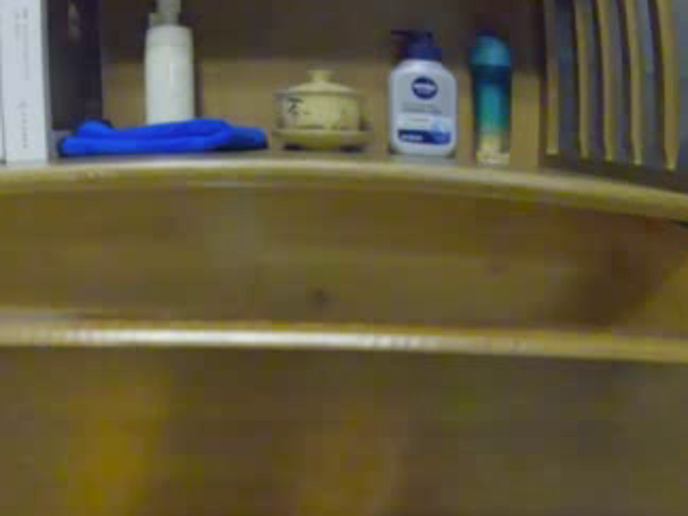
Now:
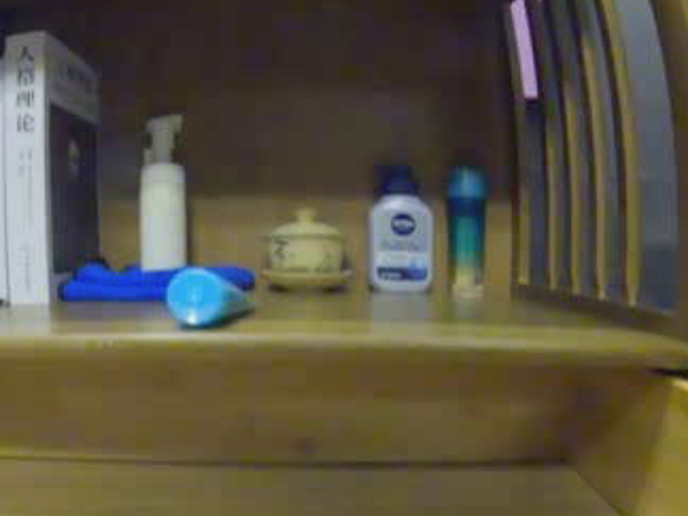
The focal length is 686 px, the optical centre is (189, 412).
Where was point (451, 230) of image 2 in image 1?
[475, 98]
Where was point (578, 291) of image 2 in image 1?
[612, 159]
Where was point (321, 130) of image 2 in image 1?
out of view
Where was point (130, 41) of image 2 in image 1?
out of view
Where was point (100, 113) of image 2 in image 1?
out of view
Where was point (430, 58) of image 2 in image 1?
out of view
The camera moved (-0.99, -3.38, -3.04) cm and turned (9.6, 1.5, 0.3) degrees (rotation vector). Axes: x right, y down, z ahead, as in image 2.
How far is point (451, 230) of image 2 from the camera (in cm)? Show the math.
Match in image 1: (475, 98)
Lens distortion: too large to triangulate
Depth by eye ≈ 61.6 cm
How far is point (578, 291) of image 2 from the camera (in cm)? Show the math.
Match in image 1: (612, 159)
Lens distortion: too large to triangulate
Depth by eye ≈ 47.8 cm
